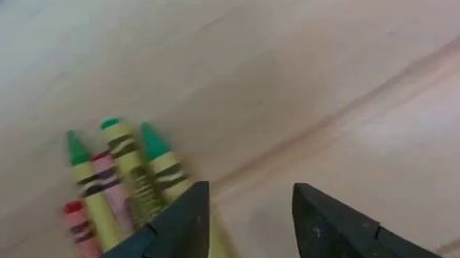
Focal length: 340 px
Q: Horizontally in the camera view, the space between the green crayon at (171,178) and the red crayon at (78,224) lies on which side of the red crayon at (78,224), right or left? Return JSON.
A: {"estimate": "right"}
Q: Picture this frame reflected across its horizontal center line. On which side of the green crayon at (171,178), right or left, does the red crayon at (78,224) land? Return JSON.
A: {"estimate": "left"}
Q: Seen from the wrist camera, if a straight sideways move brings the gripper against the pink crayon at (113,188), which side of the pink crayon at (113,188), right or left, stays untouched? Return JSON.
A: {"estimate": "left"}
